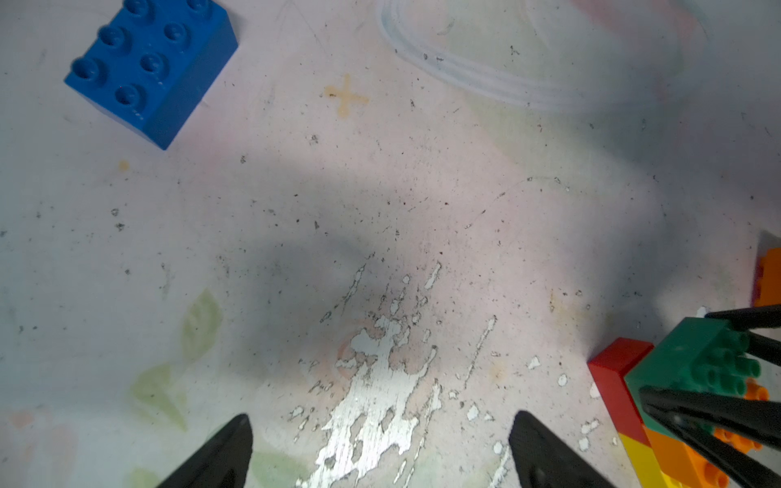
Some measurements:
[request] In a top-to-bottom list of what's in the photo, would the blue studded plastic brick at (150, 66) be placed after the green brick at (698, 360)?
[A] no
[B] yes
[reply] [A]
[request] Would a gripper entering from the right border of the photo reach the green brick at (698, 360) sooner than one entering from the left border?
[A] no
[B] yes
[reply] [B]
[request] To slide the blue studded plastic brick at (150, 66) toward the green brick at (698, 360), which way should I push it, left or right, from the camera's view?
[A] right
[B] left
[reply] [A]
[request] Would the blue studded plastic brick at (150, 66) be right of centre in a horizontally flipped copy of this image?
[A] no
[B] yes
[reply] [B]
